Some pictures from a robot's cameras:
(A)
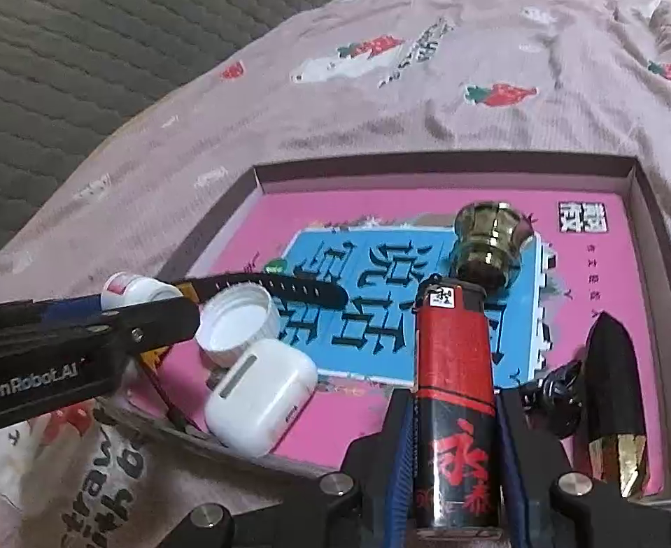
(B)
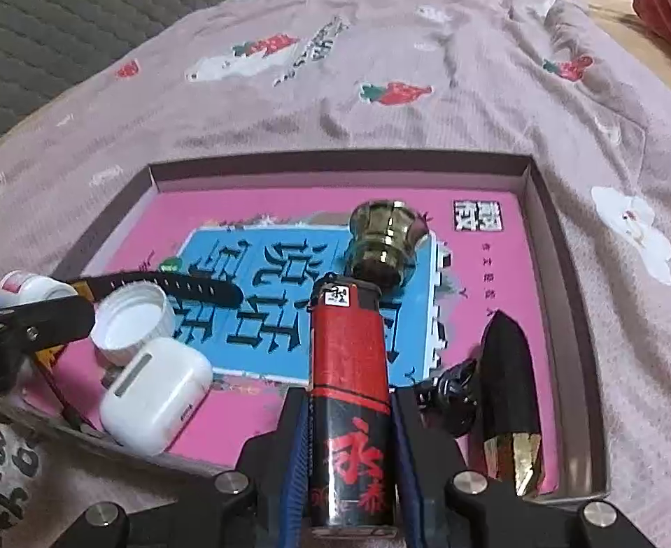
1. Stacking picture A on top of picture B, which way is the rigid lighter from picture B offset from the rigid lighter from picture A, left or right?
left
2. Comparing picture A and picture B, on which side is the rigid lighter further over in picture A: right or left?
right
